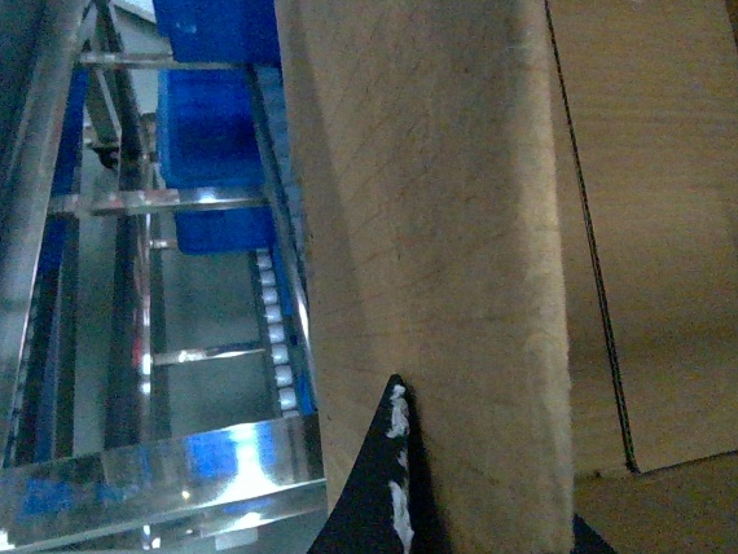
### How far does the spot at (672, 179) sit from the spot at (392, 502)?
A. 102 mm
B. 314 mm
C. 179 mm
B

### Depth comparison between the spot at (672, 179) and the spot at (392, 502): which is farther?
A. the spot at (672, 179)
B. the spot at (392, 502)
A

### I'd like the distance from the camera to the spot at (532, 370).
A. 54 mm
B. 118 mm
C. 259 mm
A

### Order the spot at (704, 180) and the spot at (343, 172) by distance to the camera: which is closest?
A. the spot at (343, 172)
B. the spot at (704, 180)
A

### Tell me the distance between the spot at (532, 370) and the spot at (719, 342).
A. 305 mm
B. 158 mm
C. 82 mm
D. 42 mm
A

